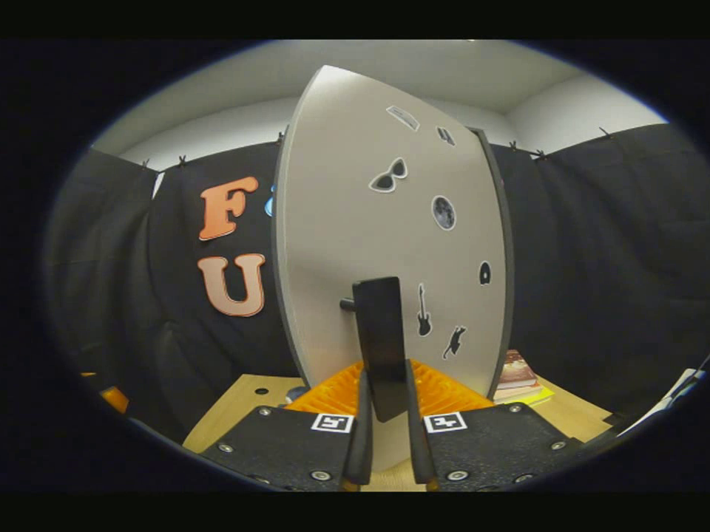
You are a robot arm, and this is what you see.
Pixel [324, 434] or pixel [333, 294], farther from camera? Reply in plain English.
My answer is pixel [333, 294].
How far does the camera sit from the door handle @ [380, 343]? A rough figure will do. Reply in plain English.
Depth: 134 mm.
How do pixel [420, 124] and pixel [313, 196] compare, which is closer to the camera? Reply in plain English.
Pixel [313, 196] is in front.
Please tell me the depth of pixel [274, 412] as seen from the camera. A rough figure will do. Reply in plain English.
72 mm from the camera.
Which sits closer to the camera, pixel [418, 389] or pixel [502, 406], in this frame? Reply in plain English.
It's pixel [502, 406].
